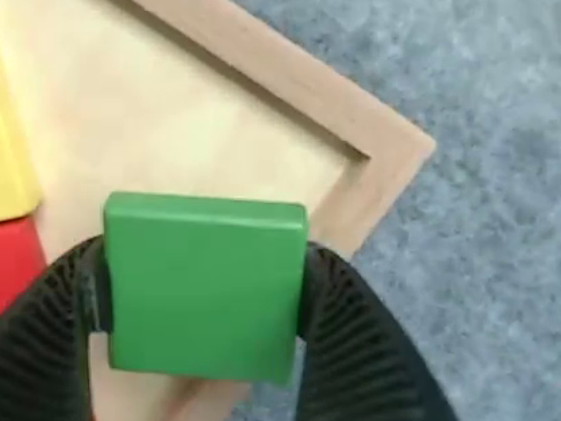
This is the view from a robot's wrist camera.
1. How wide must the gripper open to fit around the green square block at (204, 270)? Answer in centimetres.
3.5 cm
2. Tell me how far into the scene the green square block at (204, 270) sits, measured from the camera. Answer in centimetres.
11.2 cm
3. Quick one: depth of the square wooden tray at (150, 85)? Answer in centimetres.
12.9 cm
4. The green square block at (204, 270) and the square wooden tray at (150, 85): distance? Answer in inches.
1.6 in
